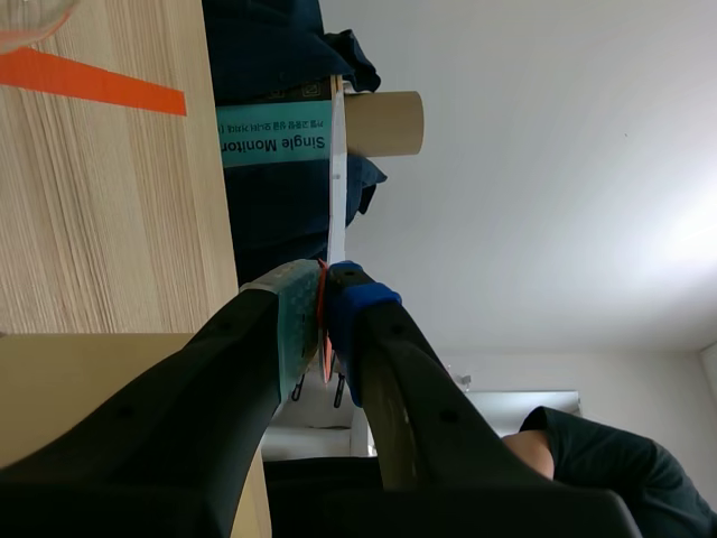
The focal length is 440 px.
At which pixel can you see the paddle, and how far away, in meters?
(298, 325), 0.107 meters

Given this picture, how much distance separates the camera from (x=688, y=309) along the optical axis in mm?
1910

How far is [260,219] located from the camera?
511 millimetres

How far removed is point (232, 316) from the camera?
8.9 cm

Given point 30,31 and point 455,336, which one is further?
point 455,336

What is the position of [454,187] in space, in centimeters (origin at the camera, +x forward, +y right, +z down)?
(130.9, 26.4, -23.5)

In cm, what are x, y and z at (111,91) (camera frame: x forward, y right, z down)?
(27.4, -16.1, -11.1)

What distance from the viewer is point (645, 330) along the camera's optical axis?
6.912 ft

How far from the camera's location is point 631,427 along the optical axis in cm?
223.6

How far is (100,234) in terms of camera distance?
0.863ft

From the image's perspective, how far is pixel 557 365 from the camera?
95.49 inches

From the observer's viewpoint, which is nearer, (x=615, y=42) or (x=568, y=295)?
(x=615, y=42)

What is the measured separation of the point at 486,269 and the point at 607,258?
43.2 centimetres

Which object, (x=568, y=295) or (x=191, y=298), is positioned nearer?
(x=191, y=298)

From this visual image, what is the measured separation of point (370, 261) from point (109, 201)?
143.3cm

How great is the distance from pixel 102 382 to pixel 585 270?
5.869ft

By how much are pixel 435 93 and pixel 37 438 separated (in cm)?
104.4

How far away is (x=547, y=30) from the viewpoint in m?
0.89
